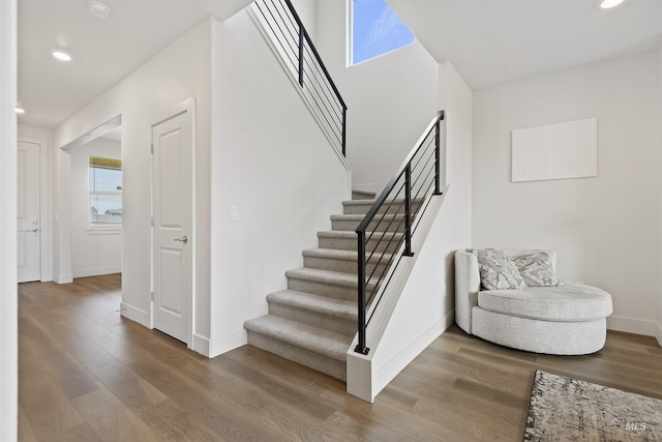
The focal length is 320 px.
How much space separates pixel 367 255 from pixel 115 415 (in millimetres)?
2207

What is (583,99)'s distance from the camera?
3.35 meters

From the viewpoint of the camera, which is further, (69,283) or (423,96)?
(69,283)

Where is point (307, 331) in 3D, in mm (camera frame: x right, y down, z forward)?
(-185, 882, 2539)

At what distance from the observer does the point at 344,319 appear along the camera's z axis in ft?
8.16

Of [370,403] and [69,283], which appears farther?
[69,283]

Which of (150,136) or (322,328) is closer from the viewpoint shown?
(322,328)

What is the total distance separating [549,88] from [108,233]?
777 centimetres

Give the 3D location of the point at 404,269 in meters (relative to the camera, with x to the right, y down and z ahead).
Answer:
(0.57, 0.38, 2.46)

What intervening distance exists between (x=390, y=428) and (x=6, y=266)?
1.79 metres

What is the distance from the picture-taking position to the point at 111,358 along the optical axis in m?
2.52

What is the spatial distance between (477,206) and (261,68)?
2.93 m

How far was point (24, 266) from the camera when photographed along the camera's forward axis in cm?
553

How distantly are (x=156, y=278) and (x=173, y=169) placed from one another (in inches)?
43.0

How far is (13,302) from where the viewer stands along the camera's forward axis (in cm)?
47

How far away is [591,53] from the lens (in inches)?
121

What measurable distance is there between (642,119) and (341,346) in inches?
141

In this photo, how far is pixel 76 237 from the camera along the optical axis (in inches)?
239

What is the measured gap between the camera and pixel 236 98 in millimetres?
2711

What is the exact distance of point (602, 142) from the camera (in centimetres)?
326

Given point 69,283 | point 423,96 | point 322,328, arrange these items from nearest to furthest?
point 322,328 < point 423,96 < point 69,283

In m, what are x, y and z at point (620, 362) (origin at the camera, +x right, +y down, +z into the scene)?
(2.23, 1.09, 2.46)

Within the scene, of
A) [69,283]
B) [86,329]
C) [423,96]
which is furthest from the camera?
[69,283]
